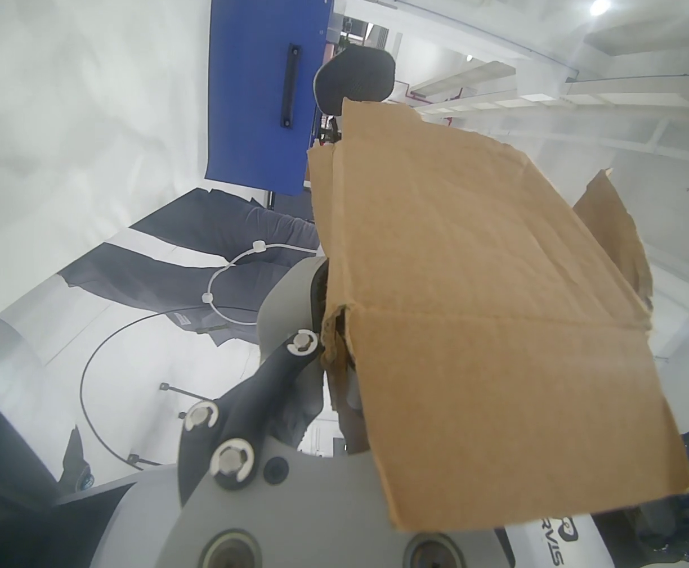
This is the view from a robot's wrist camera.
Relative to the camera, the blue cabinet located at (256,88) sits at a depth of 482 mm.
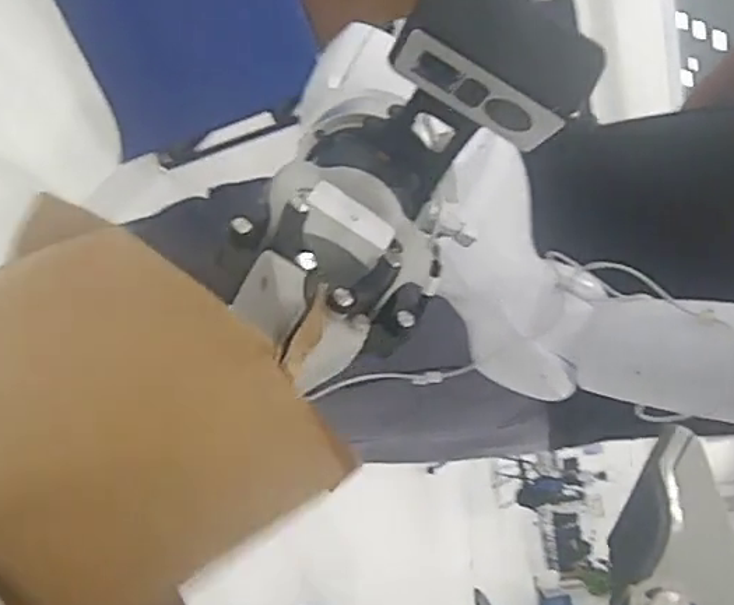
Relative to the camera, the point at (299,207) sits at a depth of 281 mm.
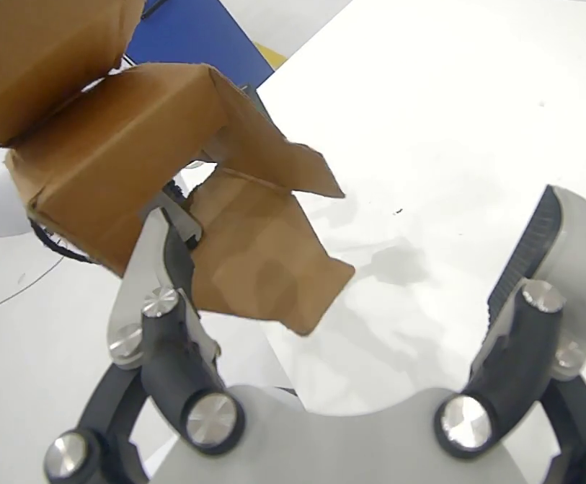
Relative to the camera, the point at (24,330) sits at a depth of 2244 mm.
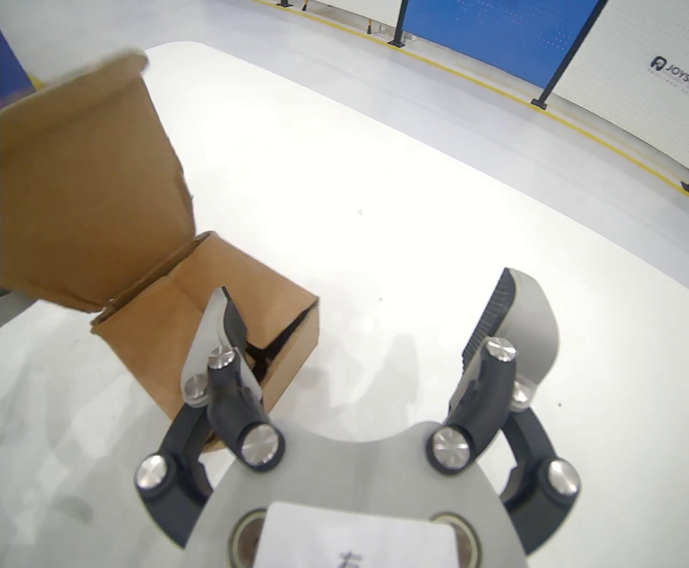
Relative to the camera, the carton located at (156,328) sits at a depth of 124 mm.
